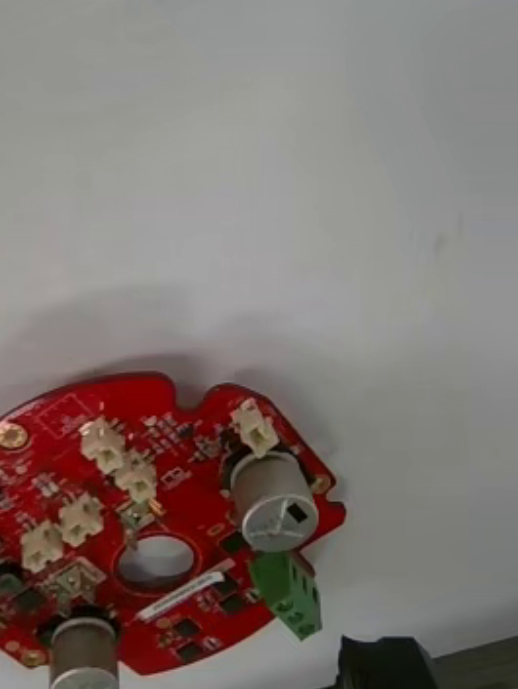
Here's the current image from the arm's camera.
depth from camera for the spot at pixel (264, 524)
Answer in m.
Looks like 0.157 meters.
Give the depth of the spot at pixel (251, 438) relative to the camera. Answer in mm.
About 161 millimeters.
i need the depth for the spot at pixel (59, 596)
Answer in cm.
That's 17.8 centimeters.
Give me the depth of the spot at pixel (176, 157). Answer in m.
It's roughly 0.151 meters from the lens.
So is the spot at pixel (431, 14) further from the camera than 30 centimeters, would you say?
No
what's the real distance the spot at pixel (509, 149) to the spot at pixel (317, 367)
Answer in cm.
roughly 6.0 centimeters
